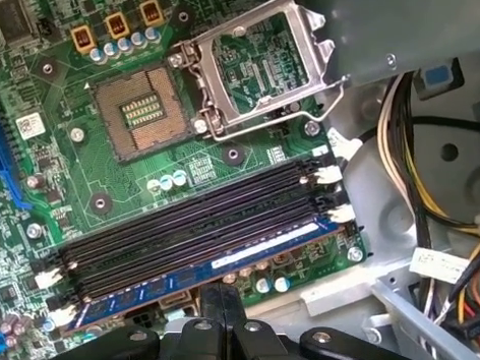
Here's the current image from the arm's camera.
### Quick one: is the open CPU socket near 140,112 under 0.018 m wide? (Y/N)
N.

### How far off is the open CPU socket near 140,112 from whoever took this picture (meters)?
Maybe 0.210 m.

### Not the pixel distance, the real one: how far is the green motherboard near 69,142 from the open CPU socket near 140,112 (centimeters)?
It's about 4.1 cm.

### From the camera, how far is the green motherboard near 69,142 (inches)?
8.4 in.

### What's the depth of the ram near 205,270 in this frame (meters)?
Approximately 0.193 m.

